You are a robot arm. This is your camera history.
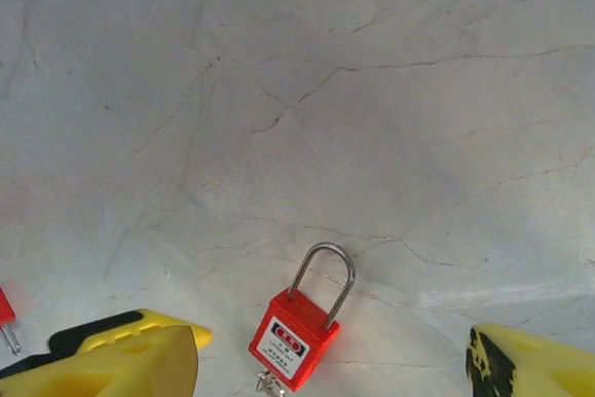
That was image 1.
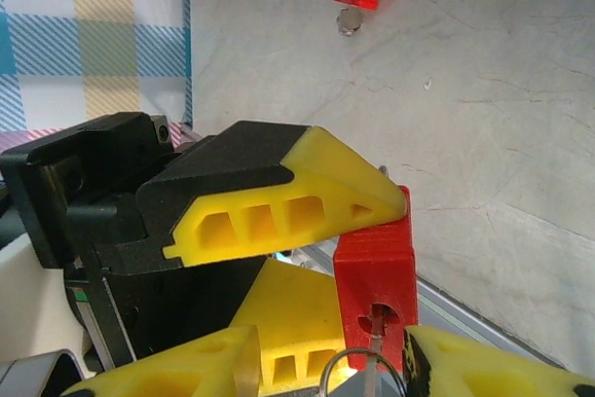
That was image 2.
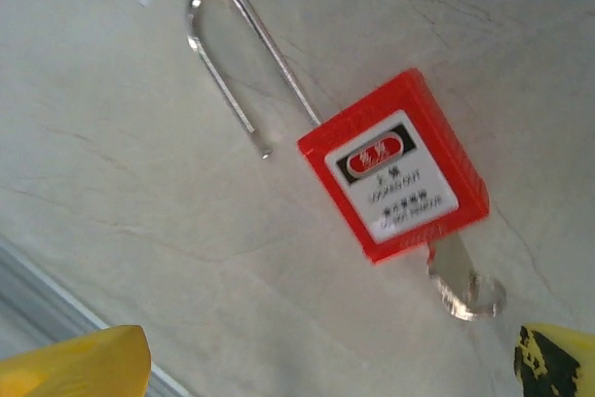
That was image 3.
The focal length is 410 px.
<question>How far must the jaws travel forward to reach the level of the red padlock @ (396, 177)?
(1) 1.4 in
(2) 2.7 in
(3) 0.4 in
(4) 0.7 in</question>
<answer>1</answer>
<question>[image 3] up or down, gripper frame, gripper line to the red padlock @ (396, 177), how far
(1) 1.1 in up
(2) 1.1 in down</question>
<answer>1</answer>
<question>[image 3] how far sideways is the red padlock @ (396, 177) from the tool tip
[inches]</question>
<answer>0.7 in to the right</answer>
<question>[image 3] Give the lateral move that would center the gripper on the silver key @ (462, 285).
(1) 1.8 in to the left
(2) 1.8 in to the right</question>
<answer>2</answer>
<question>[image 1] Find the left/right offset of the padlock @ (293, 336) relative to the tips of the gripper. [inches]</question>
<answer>0.7 in to the left</answer>
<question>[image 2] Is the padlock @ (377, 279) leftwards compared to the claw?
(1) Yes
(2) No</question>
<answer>2</answer>
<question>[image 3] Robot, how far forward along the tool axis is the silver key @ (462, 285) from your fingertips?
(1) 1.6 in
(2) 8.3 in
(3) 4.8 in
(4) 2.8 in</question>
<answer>1</answer>
